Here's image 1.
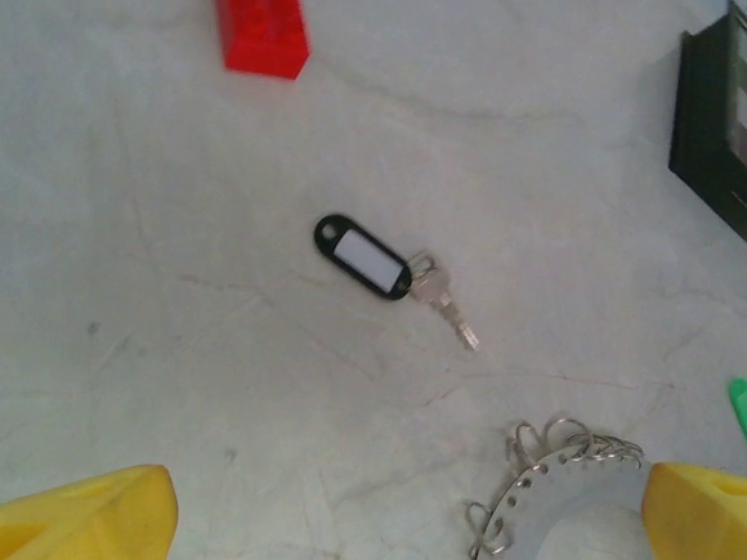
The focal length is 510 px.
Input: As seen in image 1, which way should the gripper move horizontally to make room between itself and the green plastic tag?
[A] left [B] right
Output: A
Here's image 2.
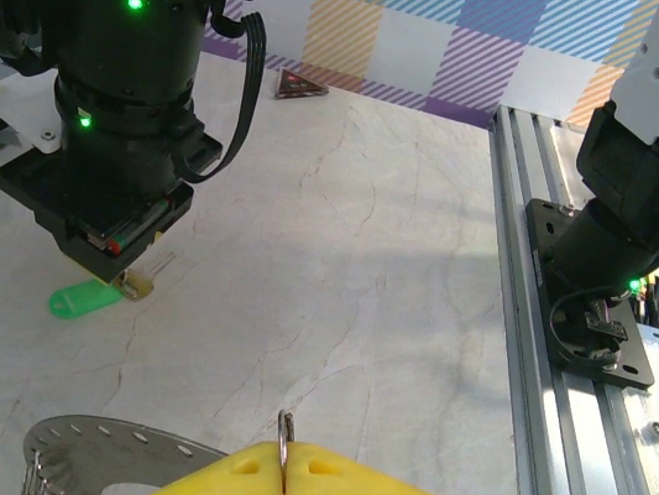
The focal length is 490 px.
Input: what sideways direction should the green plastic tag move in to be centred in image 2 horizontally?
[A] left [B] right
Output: B
